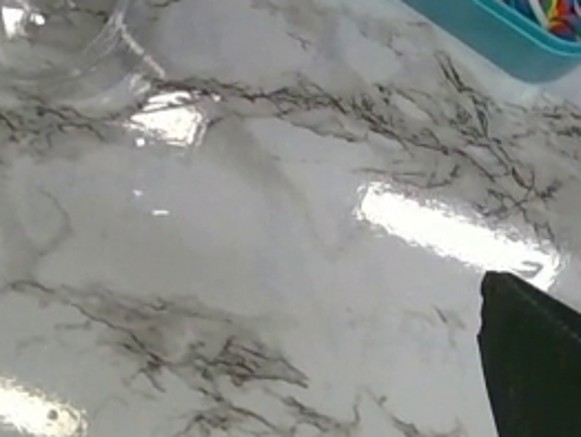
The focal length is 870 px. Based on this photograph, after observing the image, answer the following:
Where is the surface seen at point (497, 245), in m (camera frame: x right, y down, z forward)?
(0.089, 0.011, 0.381)

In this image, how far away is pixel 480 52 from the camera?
38.0 cm

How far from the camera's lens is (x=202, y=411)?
0.38 metres

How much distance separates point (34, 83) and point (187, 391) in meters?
0.15

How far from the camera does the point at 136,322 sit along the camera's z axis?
383mm

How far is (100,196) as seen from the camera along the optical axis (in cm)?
38.5

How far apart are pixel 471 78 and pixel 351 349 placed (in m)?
0.13

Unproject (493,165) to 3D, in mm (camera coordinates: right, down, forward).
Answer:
(88, -23, 382)

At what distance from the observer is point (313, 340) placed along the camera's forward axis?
38.1 cm

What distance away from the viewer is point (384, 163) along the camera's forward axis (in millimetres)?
383

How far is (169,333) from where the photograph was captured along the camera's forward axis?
1.255 feet

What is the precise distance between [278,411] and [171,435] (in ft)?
0.16

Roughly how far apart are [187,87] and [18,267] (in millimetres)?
110

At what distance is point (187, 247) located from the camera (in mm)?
384

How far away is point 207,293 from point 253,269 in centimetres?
2.3

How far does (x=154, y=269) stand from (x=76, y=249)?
0.04 metres

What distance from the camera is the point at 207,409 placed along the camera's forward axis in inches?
15.00

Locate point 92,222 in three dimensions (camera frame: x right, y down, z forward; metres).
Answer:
(-0.088, 0.002, 0.385)
